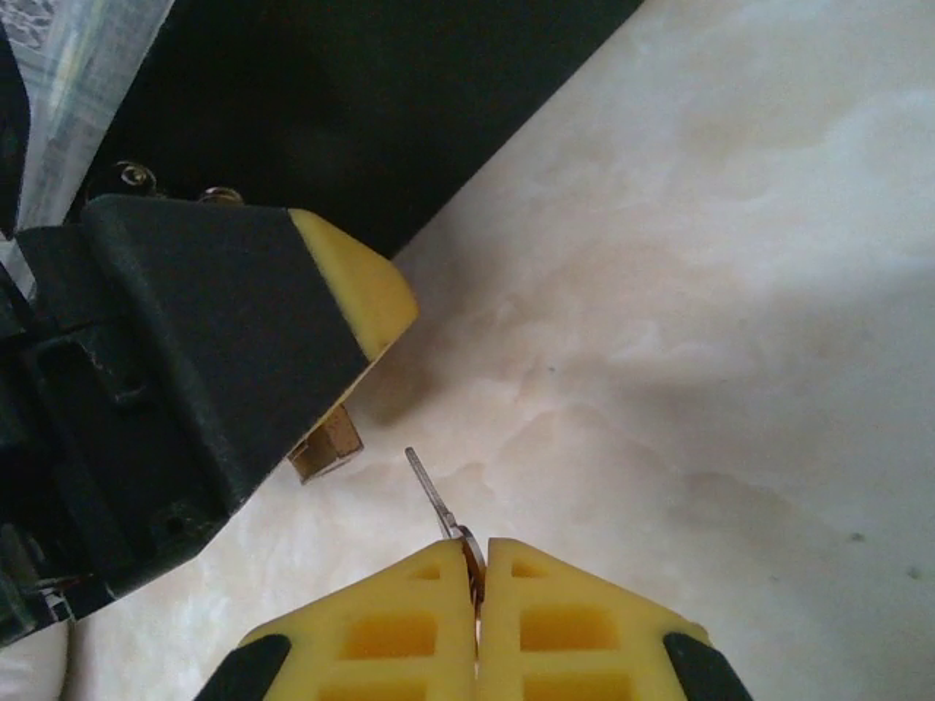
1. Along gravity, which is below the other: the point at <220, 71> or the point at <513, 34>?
the point at <513, 34>
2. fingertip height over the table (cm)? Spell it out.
four centimetres
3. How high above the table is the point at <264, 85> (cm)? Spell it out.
seven centimetres
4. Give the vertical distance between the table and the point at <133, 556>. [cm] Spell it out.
eight centimetres
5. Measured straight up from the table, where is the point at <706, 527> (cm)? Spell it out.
zero centimetres
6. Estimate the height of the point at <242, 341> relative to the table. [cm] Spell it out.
seven centimetres
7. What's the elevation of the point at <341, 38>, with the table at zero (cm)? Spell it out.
six centimetres
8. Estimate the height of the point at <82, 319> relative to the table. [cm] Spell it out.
nine centimetres
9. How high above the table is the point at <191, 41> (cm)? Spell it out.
eight centimetres
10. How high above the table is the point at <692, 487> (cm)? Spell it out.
zero centimetres
